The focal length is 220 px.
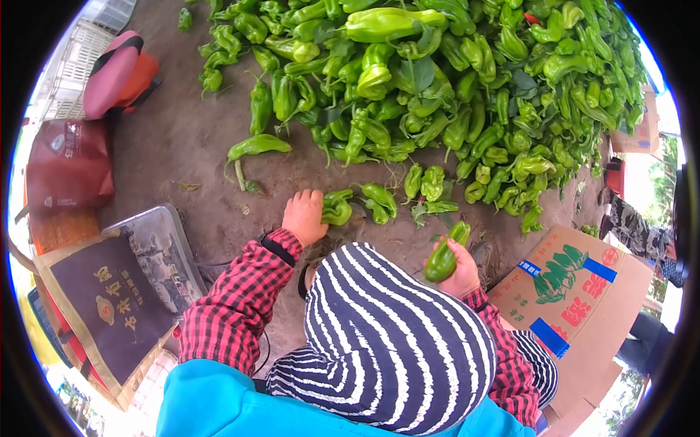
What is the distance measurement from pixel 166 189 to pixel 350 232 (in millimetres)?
487

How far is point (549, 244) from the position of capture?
1.832ft

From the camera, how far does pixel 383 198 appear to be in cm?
48.8

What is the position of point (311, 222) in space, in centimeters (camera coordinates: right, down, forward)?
(-6.8, 0.3, 39.9)

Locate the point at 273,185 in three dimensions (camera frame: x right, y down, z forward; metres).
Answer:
(-0.166, -0.076, 0.463)

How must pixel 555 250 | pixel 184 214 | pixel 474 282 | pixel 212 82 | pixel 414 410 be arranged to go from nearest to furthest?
1. pixel 414 410
2. pixel 474 282
3. pixel 212 82
4. pixel 184 214
5. pixel 555 250

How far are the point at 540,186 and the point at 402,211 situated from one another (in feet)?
1.33

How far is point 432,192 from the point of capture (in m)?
0.47

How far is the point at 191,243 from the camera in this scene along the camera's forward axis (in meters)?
0.48

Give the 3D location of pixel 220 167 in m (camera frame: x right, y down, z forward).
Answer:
(-0.289, -0.118, 0.432)

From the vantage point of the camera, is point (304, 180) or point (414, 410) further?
point (304, 180)

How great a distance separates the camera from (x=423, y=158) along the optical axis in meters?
0.49

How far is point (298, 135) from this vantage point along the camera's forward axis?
0.45 m

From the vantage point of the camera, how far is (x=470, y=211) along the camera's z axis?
1.872 feet

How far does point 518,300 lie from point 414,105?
0.62 meters

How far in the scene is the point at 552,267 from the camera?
481mm

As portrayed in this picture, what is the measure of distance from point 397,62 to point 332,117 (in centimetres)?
17.3

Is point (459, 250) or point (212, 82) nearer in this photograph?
point (459, 250)

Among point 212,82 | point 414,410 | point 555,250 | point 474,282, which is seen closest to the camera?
point 414,410

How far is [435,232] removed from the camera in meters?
0.56

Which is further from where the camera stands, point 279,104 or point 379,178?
point 379,178

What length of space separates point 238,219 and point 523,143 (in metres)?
0.68

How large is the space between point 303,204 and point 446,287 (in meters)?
0.30
